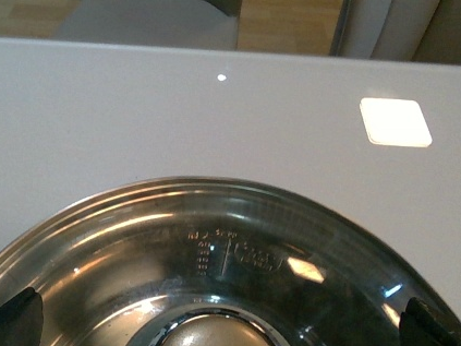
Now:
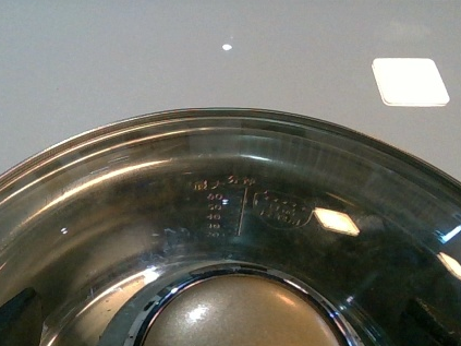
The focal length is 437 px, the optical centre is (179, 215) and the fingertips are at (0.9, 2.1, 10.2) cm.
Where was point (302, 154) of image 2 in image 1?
[277, 216]
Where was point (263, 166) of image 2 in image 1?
[244, 223]
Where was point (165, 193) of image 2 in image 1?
[163, 240]
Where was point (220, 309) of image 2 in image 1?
[205, 337]
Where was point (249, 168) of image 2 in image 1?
[233, 224]
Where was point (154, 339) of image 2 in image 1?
out of view
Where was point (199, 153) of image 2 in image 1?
[193, 210]
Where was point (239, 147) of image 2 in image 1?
[225, 208]
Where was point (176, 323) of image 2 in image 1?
out of view
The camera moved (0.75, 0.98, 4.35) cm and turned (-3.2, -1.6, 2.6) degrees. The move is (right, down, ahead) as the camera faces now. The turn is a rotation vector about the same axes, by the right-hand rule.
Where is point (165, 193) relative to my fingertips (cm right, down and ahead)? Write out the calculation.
Match in image 1: (163, 240)
Lens distortion: small
With the camera's turn undone = (163, 240) rotated by (3.2, 1.6, -2.6) degrees = (176, 216)
Disparity in y = 216 - 193 = 23 px
Pixels from centre = 216 - 215 = 1 px
Depth = (focal length × move down - pixels from centre × move ahead) / disparity = (437 × 0.98 - 1 × 4.35) / 23 = (428.26 - 4.35) / 23 = 423.91 / 23 = 18.4 cm
Right of the camera = (x - centre x) × depth / focal length = (165 - 179) × 18.4 / 437 = -0.6 cm
Down from the camera = (y - centre y) × depth / focal length = (193 - 215) × 18.4 / 437 = -0.9 cm
Offset = (right, down, depth) - fingertips = (-0.6, -0.9, 18.4) - (0.9, 2.1, 10.2) = (-1.5, -3.0, 8.2) cm
Is that point where the fingertips would close? no
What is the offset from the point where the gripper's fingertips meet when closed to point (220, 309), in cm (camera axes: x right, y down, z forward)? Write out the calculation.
Match in image 1: (205, 337)
Lens distortion: small
With the camera's turn undone = (205, 337) rotated by (3.2, 1.6, -2.6) degrees = (222, 310)
Disparity in x = 222 - 220 = 2 px, too small to triangulate
Depth ≈ 8.6 cm
Right of the camera = (x - centre x) × depth / focal length = (220 - 179) × 8.6 / 437 = 0.8 cm
Down from the camera = (y - centre y) × depth / focal length = (309 - 215) × 8.6 / 437 = 1.8 cm
Offset = (right, down, depth) - fingertips = (0.8, 1.8, 8.6) - (0.9, 2.1, 10.2) = (-0.1, -0.3, -1.6) cm
Is that point where the fingertips would close? maybe
